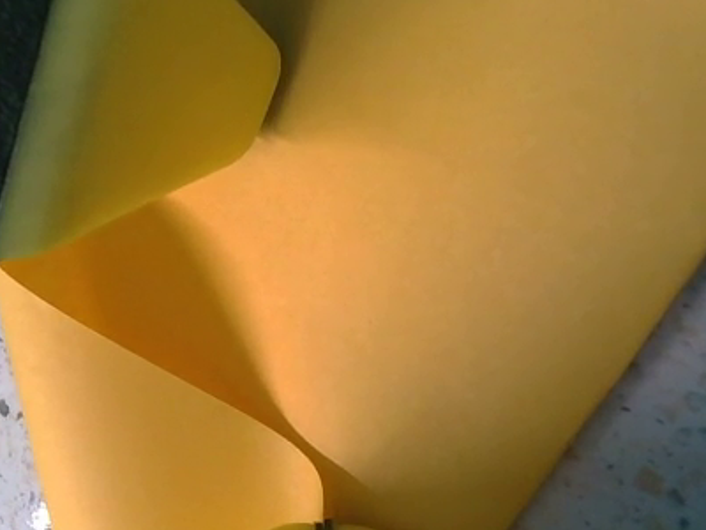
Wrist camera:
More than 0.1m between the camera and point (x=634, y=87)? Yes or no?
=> no
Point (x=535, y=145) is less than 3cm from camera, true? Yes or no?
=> no
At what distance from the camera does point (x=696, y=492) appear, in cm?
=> Roughly 7.1cm.
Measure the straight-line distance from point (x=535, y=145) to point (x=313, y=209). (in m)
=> The distance is about 0.029m.
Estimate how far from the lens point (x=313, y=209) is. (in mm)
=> The camera is 90mm from point (x=313, y=209).
